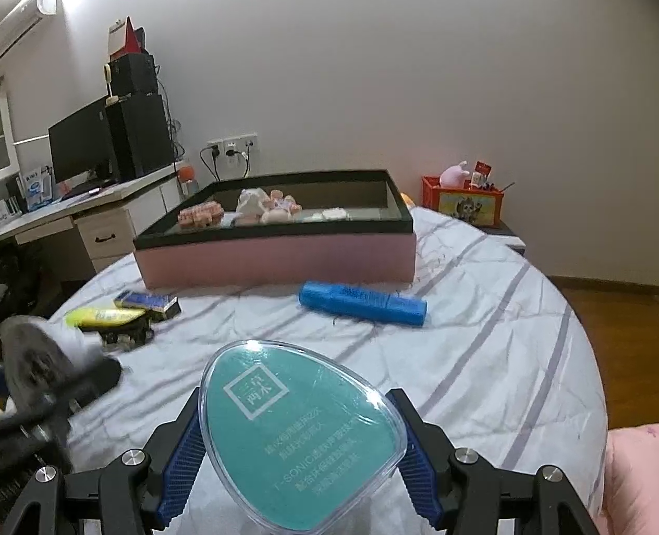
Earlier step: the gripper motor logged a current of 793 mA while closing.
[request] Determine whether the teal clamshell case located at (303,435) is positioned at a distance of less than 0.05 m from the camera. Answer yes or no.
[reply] no
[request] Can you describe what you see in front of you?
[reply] My gripper is holding a rounded case above a cloth-covered round table with an open box and a few small items on it, and there is a desk with a monitor in the background.
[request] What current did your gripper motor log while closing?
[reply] It logged 793 mA.
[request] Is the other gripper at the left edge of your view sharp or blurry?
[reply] It looks blurry compared with the objects on the table.
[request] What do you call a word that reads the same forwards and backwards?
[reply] A palindrome.
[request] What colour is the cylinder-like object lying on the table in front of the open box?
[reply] It is bright blue.
